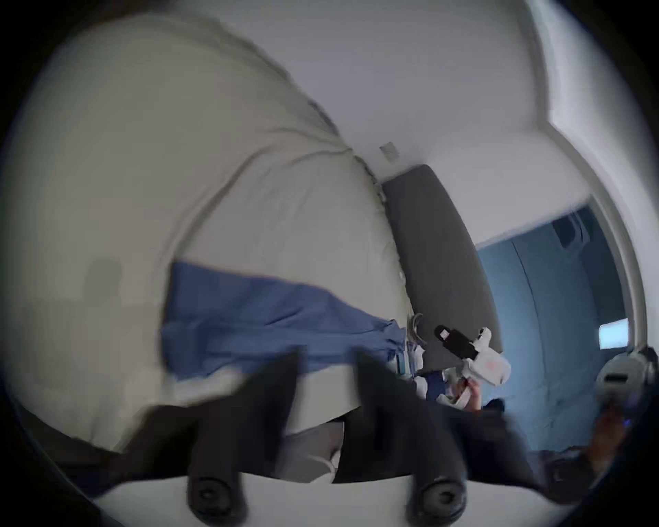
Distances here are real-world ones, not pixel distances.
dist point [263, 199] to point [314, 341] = 10.7 in.
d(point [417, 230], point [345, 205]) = 30.8 in.
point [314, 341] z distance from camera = 12.6 in.
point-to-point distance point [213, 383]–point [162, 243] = 6.5 in.
